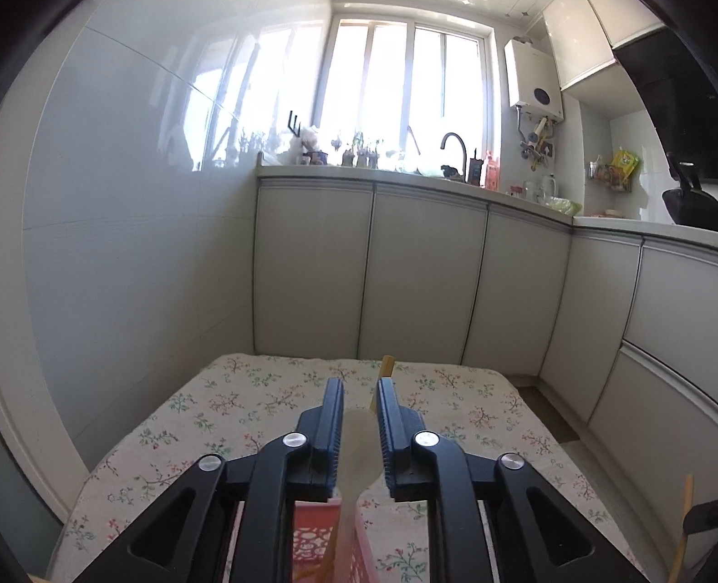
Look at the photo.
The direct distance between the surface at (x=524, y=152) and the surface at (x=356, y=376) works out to 160.7 cm.
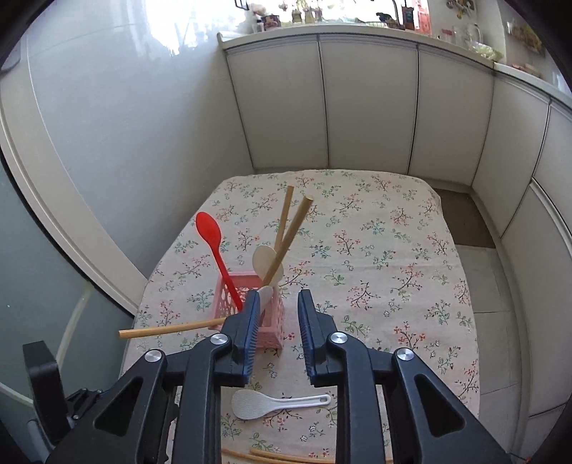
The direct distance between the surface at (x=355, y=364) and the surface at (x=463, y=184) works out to 128.1 cm.
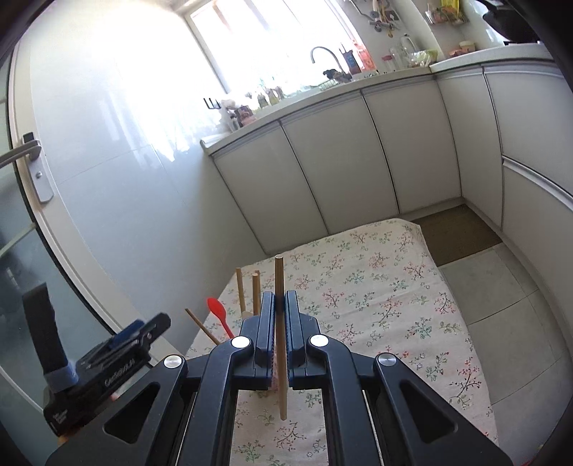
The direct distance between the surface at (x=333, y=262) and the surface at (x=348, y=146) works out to 61.4 cm.
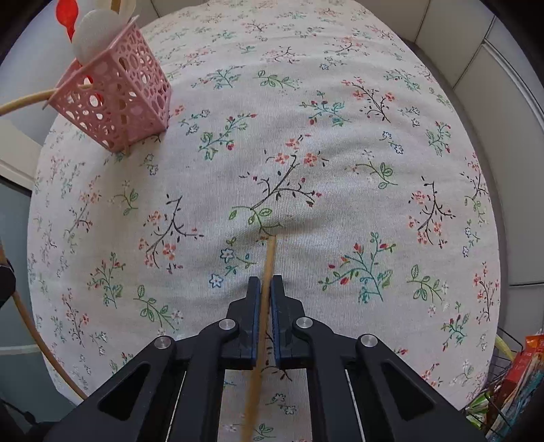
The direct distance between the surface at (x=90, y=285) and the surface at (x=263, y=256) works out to 15.9 cm.
